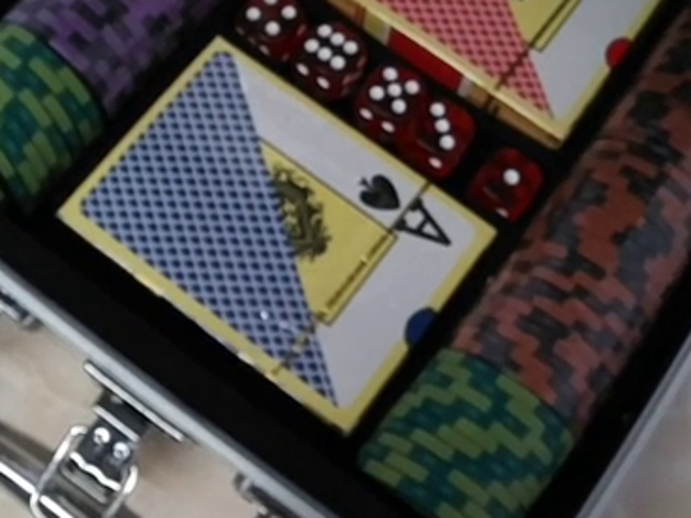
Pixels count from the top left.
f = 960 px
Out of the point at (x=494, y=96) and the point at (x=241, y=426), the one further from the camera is the point at (x=494, y=96).
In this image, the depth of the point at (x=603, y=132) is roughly 24.1 cm.
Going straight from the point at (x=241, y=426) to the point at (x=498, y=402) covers 5.7 cm.
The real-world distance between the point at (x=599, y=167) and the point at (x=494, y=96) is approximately 3.7 cm.
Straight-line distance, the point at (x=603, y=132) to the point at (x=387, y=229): 6.1 cm.
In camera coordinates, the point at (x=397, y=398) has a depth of 22.6 cm.
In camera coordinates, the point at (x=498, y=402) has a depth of 20.6 cm.
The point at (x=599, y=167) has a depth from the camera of 23.2 cm.
